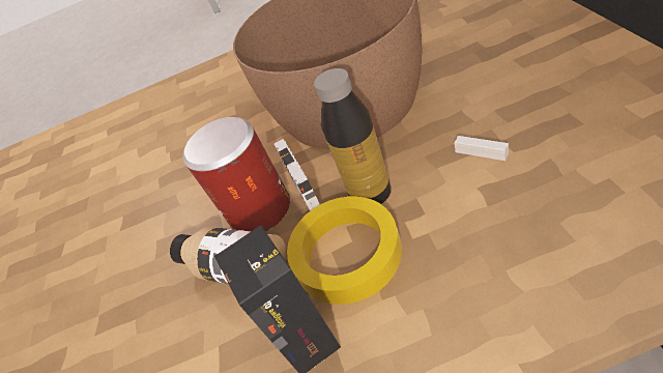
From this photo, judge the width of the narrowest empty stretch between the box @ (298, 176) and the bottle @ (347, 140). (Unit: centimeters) 3.1 centimeters
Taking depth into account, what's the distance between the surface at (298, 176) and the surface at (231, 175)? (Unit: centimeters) 6.5 centimeters
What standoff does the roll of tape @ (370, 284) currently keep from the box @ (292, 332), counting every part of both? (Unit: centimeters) 0.7 centimeters
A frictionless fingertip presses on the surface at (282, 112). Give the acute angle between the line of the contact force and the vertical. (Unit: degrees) 83°
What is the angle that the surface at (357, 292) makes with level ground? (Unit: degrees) 90°
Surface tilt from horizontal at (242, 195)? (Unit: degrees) 90°
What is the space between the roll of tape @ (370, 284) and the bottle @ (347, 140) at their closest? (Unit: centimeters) 0.4 centimeters
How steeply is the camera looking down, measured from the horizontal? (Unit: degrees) 44°
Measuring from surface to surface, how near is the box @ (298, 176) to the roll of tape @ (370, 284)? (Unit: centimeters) 0.5 centimeters
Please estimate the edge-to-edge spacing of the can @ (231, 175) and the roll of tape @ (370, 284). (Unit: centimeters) 3.7 centimeters
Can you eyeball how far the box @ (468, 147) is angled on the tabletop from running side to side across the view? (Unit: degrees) 31°
